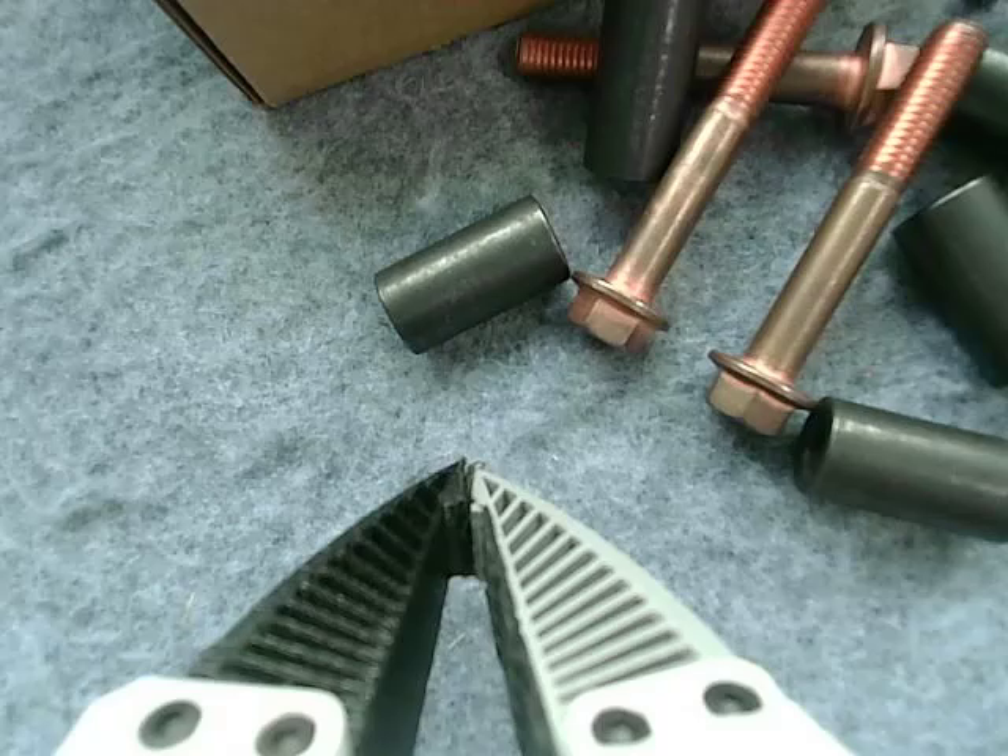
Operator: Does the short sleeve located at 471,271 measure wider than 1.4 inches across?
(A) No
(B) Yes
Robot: (A)
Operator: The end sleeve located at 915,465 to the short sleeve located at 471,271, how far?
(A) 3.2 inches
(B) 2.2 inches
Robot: (A)
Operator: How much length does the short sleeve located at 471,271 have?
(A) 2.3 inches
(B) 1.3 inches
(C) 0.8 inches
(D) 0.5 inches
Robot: (B)
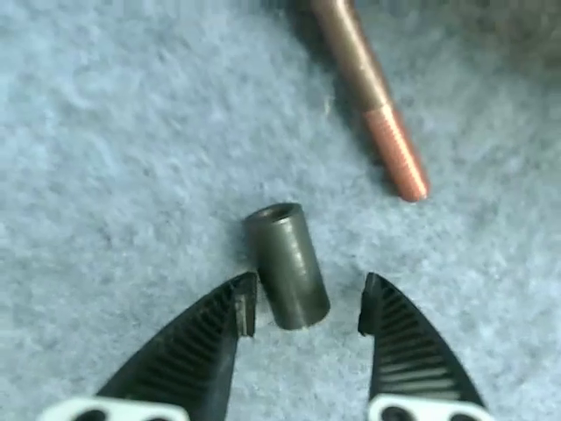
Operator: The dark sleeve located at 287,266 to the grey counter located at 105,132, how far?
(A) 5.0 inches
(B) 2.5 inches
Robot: (B)
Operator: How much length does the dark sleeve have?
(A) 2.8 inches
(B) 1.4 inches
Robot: (B)
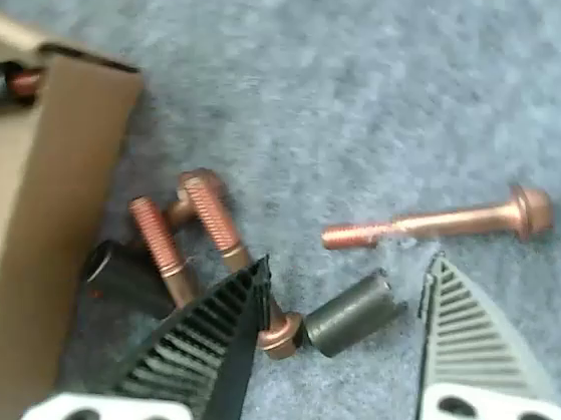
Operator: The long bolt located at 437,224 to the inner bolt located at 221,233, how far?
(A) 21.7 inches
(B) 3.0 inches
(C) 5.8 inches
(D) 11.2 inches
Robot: (B)
